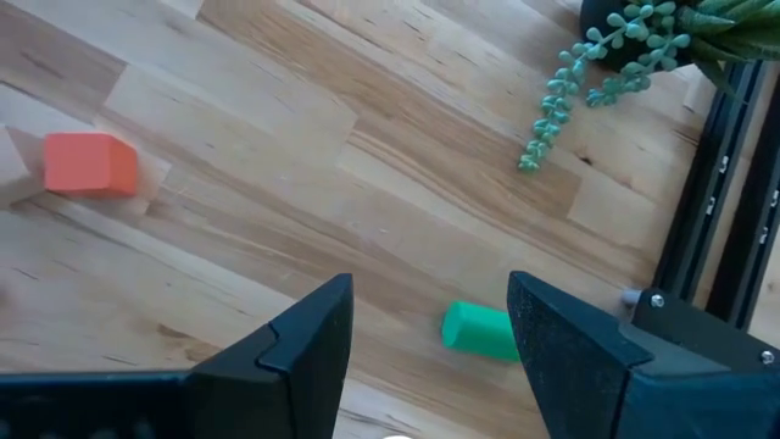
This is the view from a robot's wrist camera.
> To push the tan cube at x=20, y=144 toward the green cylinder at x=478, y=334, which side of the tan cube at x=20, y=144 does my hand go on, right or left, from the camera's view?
Left.
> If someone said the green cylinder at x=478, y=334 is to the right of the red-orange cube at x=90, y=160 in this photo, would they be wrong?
No.
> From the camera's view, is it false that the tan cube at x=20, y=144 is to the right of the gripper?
Yes.
